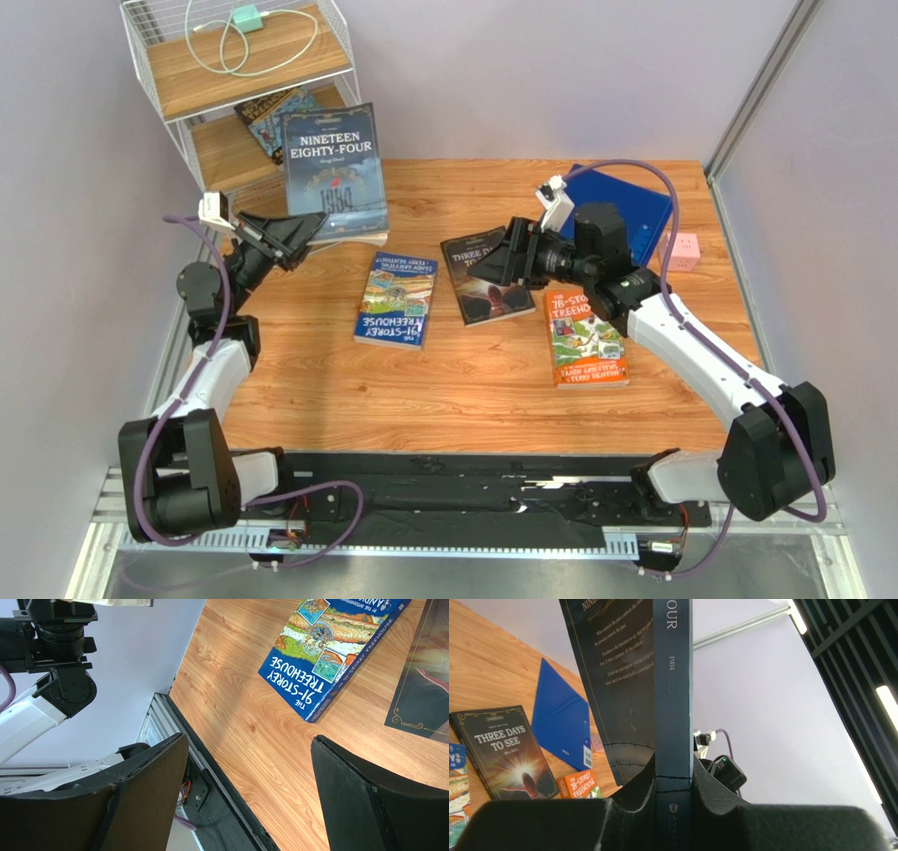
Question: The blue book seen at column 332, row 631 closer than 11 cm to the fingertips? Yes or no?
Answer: No

